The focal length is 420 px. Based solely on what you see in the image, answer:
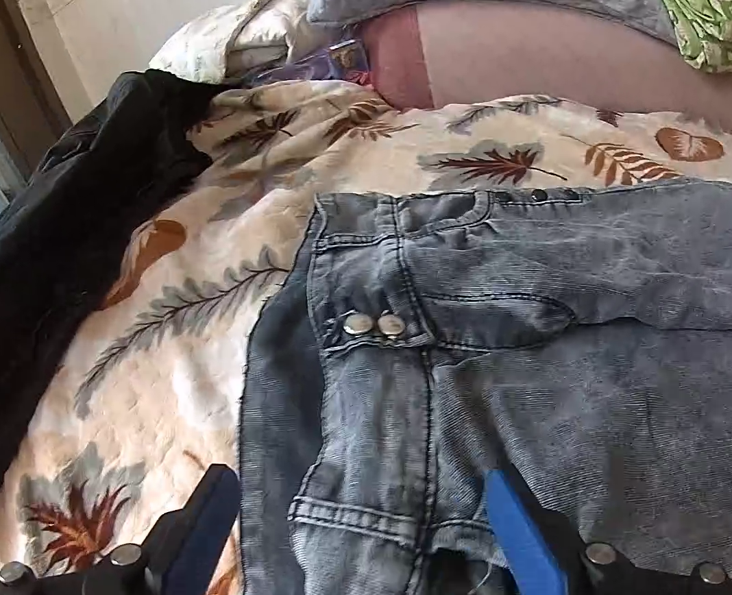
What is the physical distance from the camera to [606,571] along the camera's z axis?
56 millimetres

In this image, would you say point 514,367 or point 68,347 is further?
point 68,347

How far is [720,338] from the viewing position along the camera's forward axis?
0.204 m

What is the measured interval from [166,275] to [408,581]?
315 millimetres

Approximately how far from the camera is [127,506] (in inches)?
7.89

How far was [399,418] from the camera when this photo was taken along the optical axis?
19.7 cm

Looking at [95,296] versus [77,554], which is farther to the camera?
[95,296]

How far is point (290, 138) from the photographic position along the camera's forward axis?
0.509 m

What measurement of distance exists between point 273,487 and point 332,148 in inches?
15.64

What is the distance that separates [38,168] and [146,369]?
0.385m

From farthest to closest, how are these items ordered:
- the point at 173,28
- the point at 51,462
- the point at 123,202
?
1. the point at 173,28
2. the point at 123,202
3. the point at 51,462

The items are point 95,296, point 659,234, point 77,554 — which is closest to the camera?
point 77,554

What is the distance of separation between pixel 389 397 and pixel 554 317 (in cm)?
10.2

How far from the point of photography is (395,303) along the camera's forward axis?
0.243 metres

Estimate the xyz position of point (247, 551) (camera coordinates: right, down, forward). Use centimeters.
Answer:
(-5.9, 12.2, 17.2)

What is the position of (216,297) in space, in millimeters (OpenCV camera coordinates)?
(-121, -2, 327)

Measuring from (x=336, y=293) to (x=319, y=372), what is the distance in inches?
1.95

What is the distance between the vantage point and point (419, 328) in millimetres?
231

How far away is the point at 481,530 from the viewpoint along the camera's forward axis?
152 mm

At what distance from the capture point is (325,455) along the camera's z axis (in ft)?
0.643

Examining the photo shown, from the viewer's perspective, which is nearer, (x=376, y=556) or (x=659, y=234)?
(x=376, y=556)

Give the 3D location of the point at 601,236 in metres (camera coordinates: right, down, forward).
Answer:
(0.164, -0.048, 0.261)

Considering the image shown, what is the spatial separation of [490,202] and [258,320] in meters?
0.209
